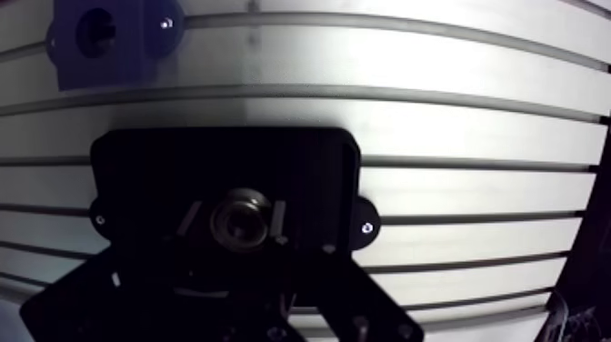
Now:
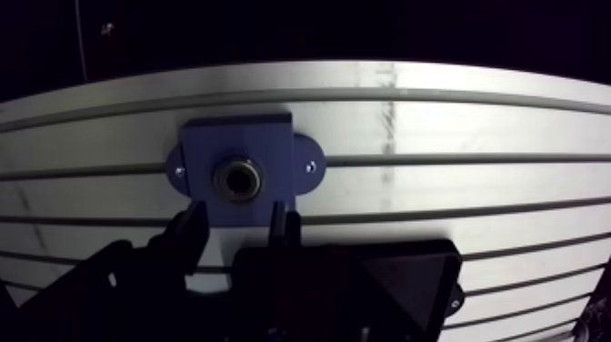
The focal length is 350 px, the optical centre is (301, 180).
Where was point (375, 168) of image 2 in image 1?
[239, 28]
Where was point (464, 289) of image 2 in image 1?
[378, 211]
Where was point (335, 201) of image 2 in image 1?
[196, 69]
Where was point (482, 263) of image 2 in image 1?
[396, 174]
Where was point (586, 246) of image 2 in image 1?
[551, 180]
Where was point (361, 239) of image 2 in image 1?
[229, 119]
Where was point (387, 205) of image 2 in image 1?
[256, 74]
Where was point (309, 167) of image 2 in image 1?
[165, 24]
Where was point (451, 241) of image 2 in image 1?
[349, 132]
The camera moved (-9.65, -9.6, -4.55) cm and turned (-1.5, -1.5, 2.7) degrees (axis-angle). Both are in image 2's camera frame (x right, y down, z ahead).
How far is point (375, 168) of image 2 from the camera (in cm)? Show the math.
Match in image 1: (239, 28)
Lens distortion: too large to triangulate
Depth ≈ 25.8 cm
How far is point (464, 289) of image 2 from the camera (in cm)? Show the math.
Match in image 1: (378, 211)
Lens distortion: too large to triangulate
Depth ≈ 31.5 cm
